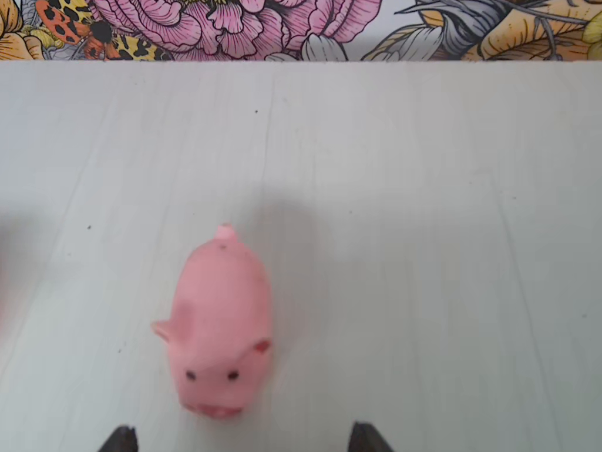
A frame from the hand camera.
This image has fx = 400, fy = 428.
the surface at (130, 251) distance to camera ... 0.142 metres
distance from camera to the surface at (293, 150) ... 0.169 metres
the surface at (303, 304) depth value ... 0.135 metres
